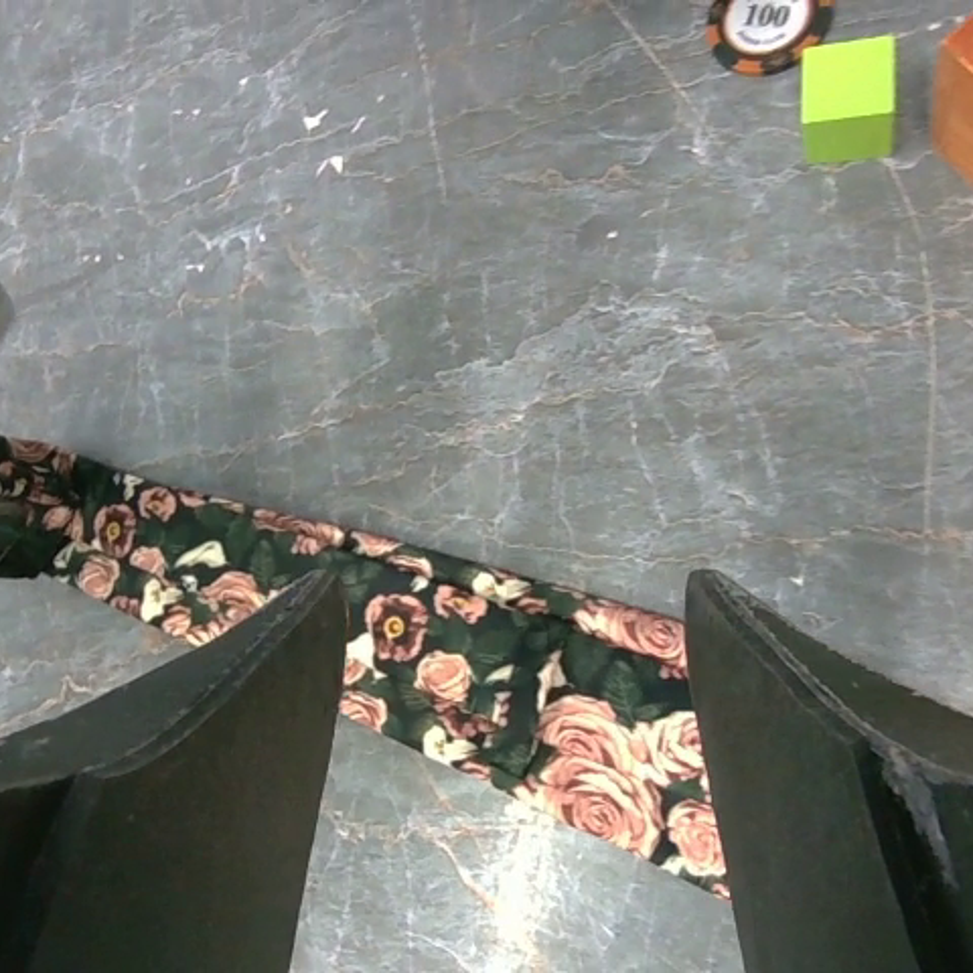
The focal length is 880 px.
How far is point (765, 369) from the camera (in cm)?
26.6
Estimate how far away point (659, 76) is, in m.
0.30
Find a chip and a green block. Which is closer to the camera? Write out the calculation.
Chip: pixel (763, 55), depth ≈ 28.2 cm
Green block: pixel (846, 69), depth ≈ 24.8 cm
Comparison: 24.8 < 28.2
Closer: green block
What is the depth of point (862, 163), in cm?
26.6
